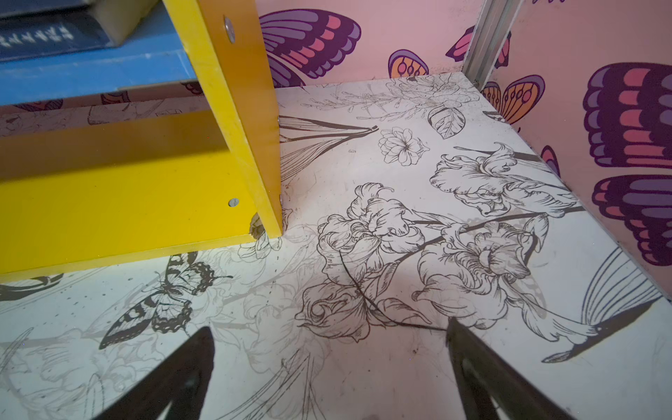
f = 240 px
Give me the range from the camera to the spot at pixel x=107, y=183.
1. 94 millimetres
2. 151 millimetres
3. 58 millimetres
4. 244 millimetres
4
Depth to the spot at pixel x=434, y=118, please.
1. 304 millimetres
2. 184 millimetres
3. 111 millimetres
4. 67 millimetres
1
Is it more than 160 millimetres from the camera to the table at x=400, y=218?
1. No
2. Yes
2
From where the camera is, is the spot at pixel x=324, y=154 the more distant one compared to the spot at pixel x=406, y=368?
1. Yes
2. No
1
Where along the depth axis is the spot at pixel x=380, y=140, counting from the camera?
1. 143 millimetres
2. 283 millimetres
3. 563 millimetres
2
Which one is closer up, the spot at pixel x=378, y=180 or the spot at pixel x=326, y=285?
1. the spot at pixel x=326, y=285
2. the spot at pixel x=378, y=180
1
